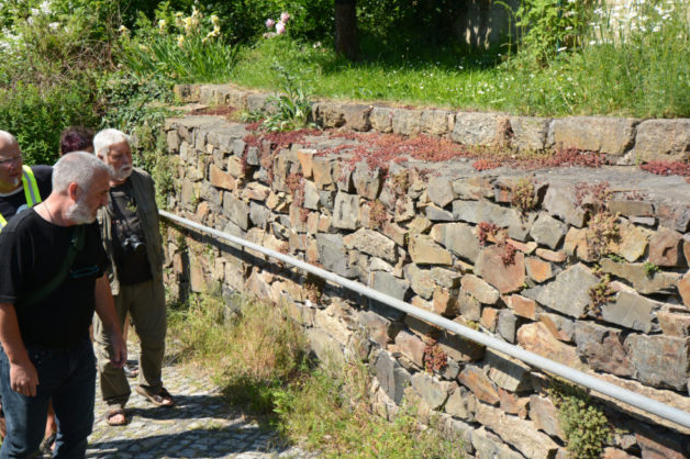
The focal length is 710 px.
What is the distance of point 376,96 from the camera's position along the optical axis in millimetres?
5858

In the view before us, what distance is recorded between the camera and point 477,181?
12.3 ft

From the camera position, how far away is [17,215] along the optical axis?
3189mm

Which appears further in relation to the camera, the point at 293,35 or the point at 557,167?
the point at 293,35

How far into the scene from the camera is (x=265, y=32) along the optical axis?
31.8 ft

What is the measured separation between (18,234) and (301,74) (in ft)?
14.8

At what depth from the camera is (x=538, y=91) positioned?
15.1ft

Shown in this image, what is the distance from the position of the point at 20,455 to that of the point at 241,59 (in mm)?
6441

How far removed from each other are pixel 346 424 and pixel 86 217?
226cm

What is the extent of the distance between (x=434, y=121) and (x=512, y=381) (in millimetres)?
1884

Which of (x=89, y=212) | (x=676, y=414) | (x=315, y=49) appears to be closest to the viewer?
(x=676, y=414)

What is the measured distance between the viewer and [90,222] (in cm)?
332

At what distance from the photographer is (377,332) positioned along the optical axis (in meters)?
4.63

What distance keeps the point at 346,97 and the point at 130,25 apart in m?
5.33

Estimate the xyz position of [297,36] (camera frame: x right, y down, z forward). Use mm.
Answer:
(-631, -2546, 9320)

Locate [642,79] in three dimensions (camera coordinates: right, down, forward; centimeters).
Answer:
(169, -86, 409)

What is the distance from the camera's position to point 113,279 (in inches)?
188

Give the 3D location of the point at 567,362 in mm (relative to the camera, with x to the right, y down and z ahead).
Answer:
(1030, 618, 3348)

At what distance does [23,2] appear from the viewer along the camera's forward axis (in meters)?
10.6

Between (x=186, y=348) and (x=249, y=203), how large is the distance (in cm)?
139

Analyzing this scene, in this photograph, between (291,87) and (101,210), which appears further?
(291,87)

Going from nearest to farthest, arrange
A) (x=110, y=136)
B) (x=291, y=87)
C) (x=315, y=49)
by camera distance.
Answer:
(x=110, y=136), (x=291, y=87), (x=315, y=49)

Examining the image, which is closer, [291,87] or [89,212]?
[89,212]
